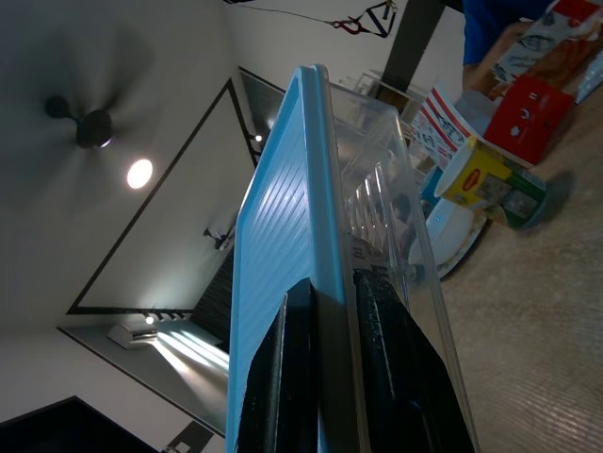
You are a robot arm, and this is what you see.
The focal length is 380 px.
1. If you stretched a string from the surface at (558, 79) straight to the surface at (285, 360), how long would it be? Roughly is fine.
24 inches.
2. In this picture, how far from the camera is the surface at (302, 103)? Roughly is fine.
6 inches.
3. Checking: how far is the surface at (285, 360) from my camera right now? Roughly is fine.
3 inches.
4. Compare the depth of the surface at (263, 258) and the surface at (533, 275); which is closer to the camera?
The surface at (263, 258).
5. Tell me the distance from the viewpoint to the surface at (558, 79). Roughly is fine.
21 inches.
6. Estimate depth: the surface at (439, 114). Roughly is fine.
21 inches.
